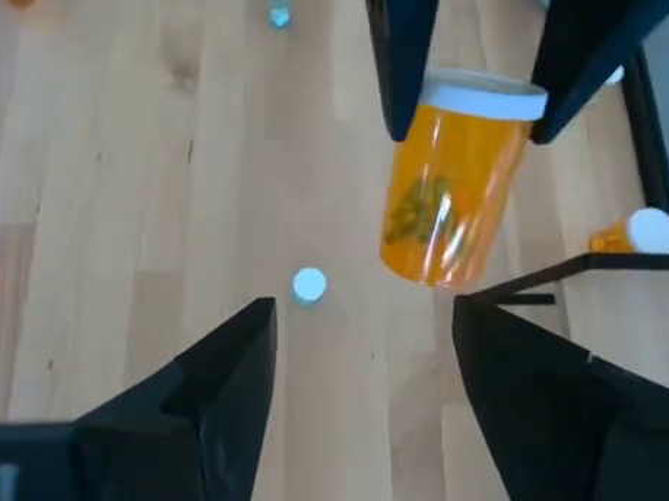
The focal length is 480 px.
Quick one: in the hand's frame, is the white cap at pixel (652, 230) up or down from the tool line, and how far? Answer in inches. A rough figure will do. It's 3 inches down.
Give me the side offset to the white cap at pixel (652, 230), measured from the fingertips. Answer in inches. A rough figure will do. 11 inches to the right, roughly.
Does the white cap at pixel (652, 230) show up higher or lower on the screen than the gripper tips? The white cap at pixel (652, 230) is higher in the picture.
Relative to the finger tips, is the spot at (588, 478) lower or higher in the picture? In the picture, the spot at (588, 478) appears lower than the finger tips.
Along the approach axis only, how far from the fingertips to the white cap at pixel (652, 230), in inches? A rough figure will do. Roughly 12 inches.
